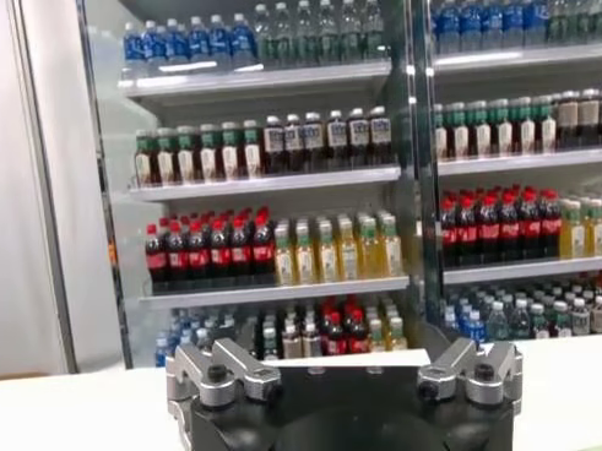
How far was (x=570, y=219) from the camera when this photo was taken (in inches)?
52.33

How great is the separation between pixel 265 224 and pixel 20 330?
1564 millimetres

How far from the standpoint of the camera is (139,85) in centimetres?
133.9

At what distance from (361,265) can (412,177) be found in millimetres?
342

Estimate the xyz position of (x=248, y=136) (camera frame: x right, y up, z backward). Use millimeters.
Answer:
(-172, 291, -1340)

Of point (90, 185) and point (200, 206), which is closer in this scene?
point (200, 206)

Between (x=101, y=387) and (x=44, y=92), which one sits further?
(x=44, y=92)

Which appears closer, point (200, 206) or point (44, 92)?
point (200, 206)

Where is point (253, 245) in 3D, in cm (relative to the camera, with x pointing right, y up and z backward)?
(-16.0, -6.8, -137.2)

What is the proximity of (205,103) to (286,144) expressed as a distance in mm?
410

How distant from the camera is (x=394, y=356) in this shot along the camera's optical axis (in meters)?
0.62

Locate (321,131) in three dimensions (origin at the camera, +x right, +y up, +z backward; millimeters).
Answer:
(70, 309, -1343)

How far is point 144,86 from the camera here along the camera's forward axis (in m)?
1.33

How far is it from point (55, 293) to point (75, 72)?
105.2 cm

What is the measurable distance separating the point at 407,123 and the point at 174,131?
75.0 centimetres

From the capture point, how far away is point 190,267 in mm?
1376

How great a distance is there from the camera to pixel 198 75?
4.329 feet

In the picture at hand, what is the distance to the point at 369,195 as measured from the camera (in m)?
1.64

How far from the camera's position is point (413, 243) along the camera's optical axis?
4.183 ft

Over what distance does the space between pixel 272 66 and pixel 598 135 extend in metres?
1.13

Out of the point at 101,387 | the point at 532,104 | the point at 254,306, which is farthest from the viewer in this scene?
the point at 254,306

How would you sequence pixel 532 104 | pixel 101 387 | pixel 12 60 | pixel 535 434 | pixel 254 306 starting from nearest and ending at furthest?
pixel 535 434, pixel 101 387, pixel 532 104, pixel 254 306, pixel 12 60

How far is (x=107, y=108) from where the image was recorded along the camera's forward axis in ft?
4.28
